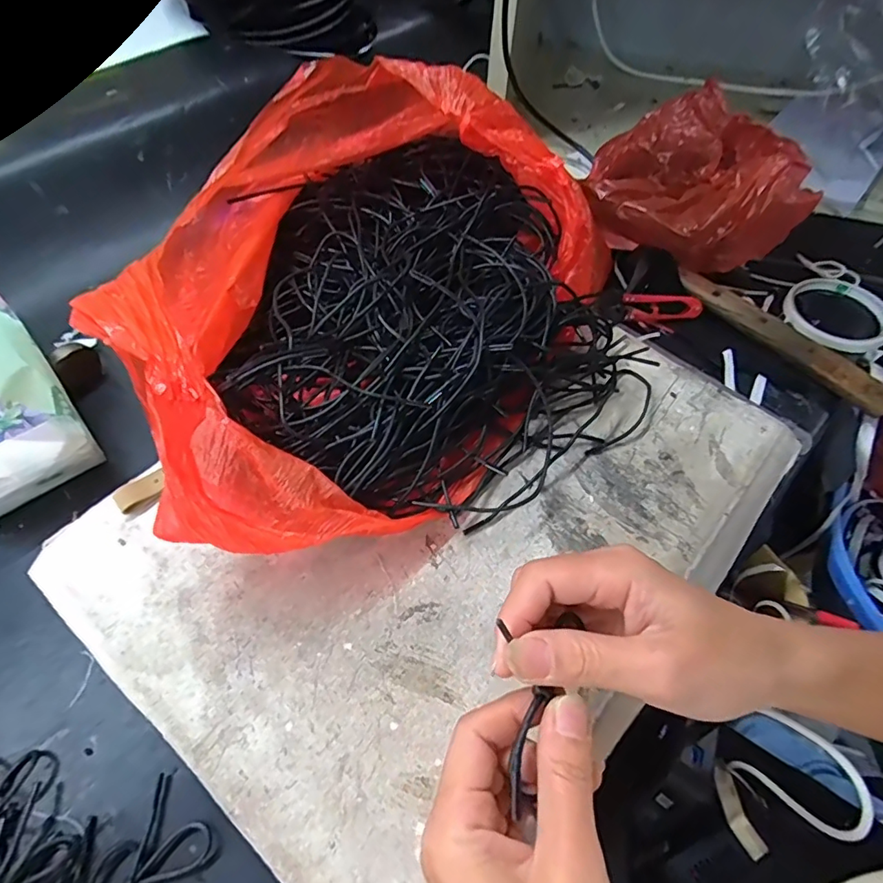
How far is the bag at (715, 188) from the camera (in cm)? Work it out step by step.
Endpoints: (607, 240), (770, 129)
Actual span ≈ 18.1 cm
Span in the image = sqrt((770 - 607)^2 + (240 - 129)^2) = 197 px
Focal length ≈ 520 px
Depth = focal length * actual span / span in the image = 520 * 18.1 / 197 = 47.8 cm
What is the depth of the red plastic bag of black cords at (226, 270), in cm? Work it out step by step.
Endpoints: (540, 140), (155, 532)
Actual span ≈ 36.3 cm
Span in the image = sqrt((540 - 155)^2 + (532 - 140)^2) = 549 px
Depth = focal length * actual span / span in the image = 520 * 36.3 / 549 = 34.4 cm
